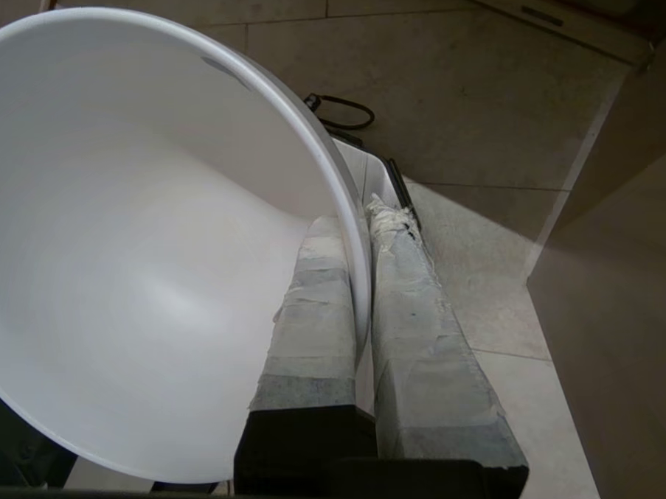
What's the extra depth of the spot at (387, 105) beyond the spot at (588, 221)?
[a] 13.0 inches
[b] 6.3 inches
a
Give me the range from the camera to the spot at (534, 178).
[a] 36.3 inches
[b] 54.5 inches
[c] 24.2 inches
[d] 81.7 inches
a
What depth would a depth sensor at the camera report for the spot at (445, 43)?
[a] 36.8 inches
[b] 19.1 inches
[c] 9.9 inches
a
